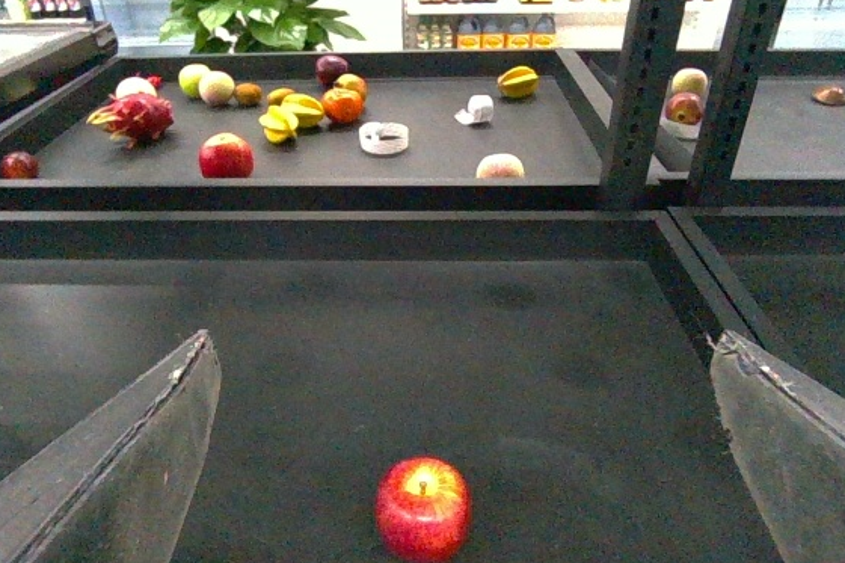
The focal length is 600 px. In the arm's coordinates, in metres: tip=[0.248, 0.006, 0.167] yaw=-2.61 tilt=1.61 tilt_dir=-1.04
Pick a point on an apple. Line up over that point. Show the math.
Apple: pixel (423, 507)
Going straight down, the gripper lands: below the picture
Gap right in the picture: about -0.004 m
Gap up in the picture: about 0.223 m
Picture right, in the arm's axes = (cos(yaw), sin(yaw)) = (cos(-2.61), sin(-2.61)) = (-0.862, -0.507)
Picture up, in the arm's axes = (-sin(yaw), cos(yaw)) = (0.507, -0.862)
Move = gap right * picture right + gap up * picture up = -0.004 * (-0.862, -0.507) + 0.223 * (0.507, -0.862) = (0.117, -0.190) m
Target = tip + move = (0.248, 0.006) + (0.117, -0.190) = (0.365, -0.184) m
Length of the move = sqrt(0.117^2 + (-0.190)^2) = 0.223 m
Lined up before the move (within 0.02 m)? 0.223 >= 0.02, so no
